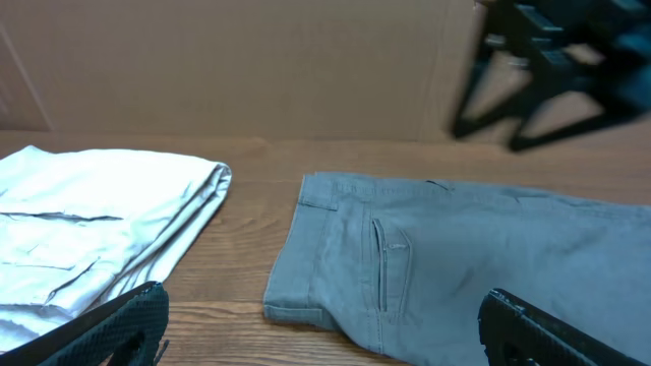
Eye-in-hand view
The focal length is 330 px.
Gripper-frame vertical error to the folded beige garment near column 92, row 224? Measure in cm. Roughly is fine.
Down: 10 centimetres

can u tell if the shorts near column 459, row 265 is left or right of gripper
Right

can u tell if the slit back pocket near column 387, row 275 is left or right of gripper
Right

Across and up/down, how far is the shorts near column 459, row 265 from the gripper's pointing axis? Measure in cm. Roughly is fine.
Right: 13 centimetres; down: 14 centimetres

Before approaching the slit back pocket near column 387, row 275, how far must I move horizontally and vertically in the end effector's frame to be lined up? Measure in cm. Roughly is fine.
Right: 5 centimetres; down: 13 centimetres

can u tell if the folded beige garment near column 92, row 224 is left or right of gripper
Left

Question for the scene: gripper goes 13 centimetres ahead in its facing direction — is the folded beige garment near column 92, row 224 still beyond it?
Yes

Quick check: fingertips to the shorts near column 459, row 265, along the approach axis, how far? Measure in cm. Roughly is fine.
18 centimetres

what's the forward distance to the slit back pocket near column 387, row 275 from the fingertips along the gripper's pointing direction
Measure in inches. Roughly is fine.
6 inches

